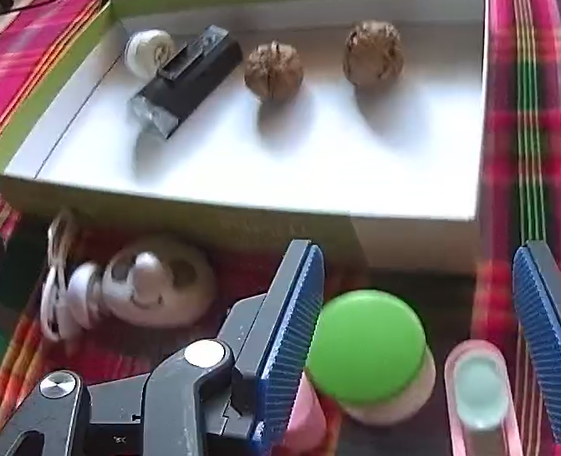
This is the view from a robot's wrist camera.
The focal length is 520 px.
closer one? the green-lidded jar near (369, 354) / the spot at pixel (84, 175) The green-lidded jar near (369, 354), I think.
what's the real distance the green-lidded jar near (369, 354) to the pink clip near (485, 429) My estimate is 37 millimetres.
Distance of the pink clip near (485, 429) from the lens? 121 millimetres.
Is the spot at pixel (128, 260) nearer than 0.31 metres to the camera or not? yes
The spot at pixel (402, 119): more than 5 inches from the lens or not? yes
